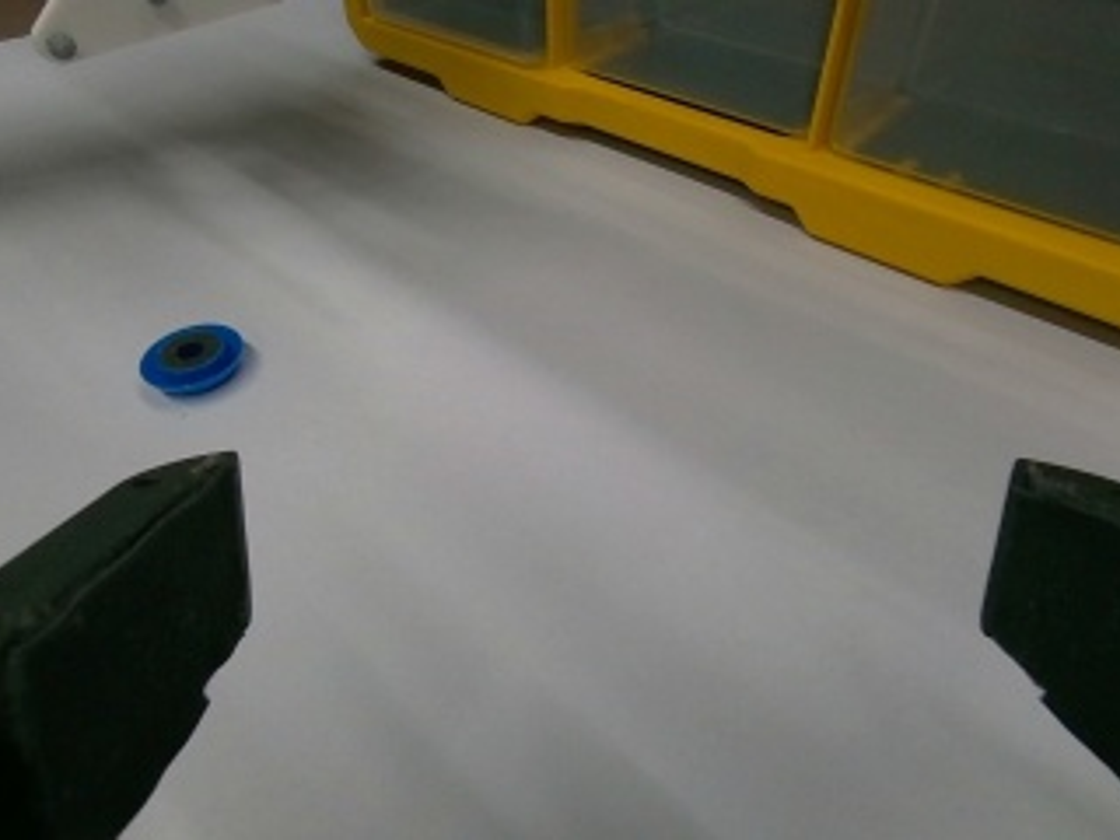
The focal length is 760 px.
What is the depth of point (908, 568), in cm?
16.9
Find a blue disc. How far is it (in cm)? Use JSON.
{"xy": [190, 358], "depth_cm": 22.2}
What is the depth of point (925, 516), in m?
0.179
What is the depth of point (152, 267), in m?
0.267
